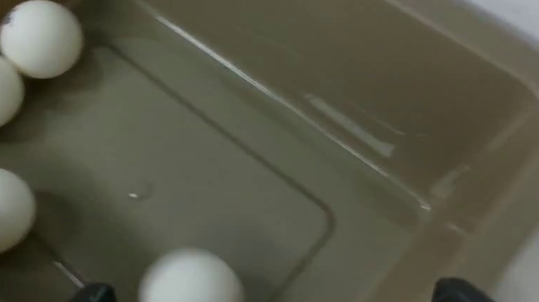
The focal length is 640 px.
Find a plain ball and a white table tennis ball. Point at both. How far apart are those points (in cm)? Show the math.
Plain ball: at (192, 290), depth ≈ 26.2 cm
White table tennis ball: at (39, 34), depth ≈ 32.7 cm
Offset across the image ≈ 14.5 cm
Depth offset = 32.7 − 26.2 = 6.5 cm
Total distance = √(offset across the image² + depth offset²) = √(14.5² + 6.5²) = 15.9 cm
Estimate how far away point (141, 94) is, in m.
0.34
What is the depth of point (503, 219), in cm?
20.5
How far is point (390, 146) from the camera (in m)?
0.32
